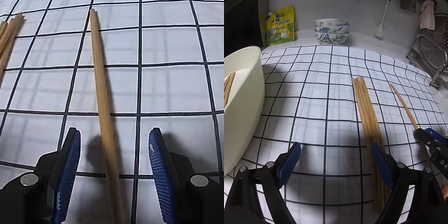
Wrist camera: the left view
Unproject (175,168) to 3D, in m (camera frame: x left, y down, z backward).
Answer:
(-0.025, 0.023, -0.090)

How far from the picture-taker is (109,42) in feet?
0.582

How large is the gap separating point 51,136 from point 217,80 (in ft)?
0.375

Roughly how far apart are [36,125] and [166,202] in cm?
10.0

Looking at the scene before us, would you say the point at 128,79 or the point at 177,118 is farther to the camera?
the point at 128,79

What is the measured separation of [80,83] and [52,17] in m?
0.089

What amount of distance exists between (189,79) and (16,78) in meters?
0.130

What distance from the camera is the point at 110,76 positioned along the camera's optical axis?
161mm

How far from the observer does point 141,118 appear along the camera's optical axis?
142 mm

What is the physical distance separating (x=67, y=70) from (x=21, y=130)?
0.182 ft

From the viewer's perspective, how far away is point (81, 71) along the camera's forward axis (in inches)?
6.57

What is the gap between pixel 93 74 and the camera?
164 mm

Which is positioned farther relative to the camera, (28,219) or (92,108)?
(92,108)

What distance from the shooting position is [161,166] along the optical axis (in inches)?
3.65

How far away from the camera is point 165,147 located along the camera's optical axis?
10.3cm

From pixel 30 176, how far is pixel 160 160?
5.2cm

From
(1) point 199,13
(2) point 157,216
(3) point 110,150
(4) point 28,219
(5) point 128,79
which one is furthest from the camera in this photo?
(1) point 199,13

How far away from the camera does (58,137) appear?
0.144 metres

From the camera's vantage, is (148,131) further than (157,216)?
Yes

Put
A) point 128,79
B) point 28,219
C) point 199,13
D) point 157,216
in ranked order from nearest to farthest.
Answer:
point 28,219, point 157,216, point 128,79, point 199,13

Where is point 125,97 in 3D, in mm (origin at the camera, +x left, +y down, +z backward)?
(-9, -9, -151)

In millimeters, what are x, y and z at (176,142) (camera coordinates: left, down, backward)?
(-37, 18, -131)

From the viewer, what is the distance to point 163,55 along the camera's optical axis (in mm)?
163
